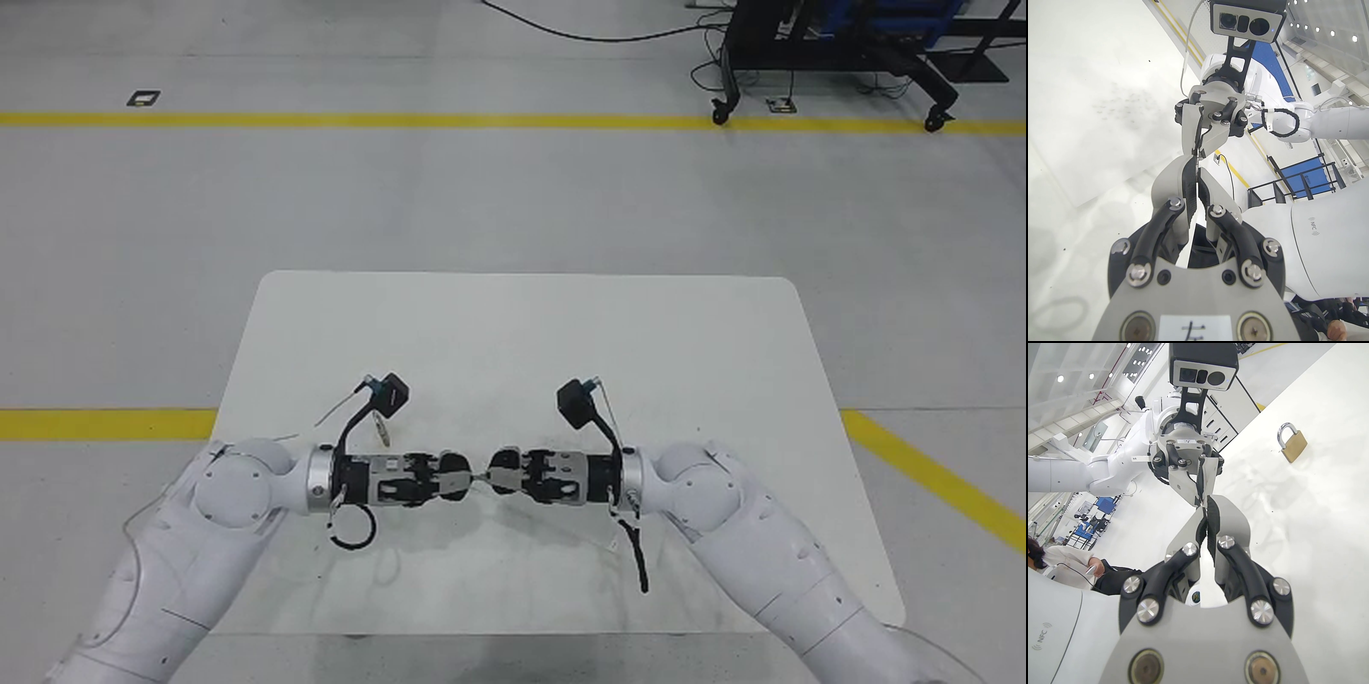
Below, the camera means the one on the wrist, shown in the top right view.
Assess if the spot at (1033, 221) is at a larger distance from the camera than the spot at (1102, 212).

No

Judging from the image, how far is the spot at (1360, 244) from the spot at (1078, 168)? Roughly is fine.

46 cm

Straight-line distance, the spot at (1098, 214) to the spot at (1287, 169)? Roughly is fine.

473 cm

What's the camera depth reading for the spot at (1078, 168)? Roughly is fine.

19 cm

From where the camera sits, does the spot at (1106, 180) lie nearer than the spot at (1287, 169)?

Yes

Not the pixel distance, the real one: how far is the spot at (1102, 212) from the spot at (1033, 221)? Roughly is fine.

7 cm

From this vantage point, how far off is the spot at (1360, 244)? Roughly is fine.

25 cm

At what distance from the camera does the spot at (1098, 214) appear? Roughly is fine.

19 cm

